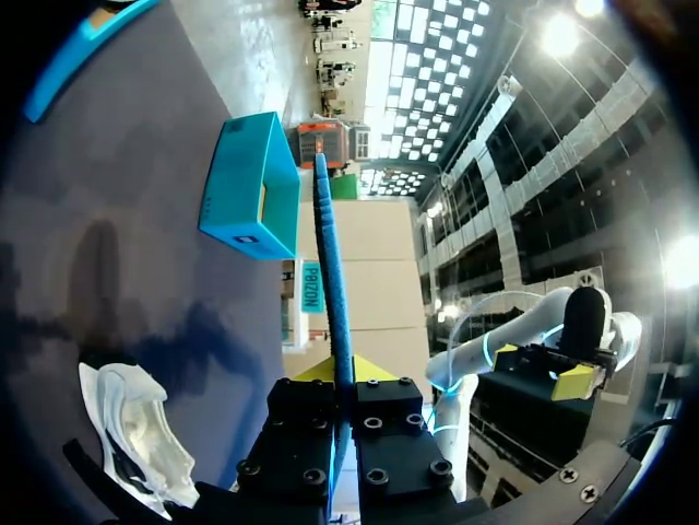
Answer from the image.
The spot at pixel (427, 179) is how far from the camera? Tell me briefly.
Answer:
Estimated at 8.62 m.
What's the range from the camera to the spot at pixel (299, 289)? Answer in a sentence.
Answer:
Its depth is about 1.80 m.
distance camera the spot at pixel (476, 193)
Answer in a sentence.
Answer:
It's 6.52 m away.
Give the depth of the spot at pixel (401, 220) relative to the camera. Tell me briefly.
Answer:
Looks like 2.78 m.
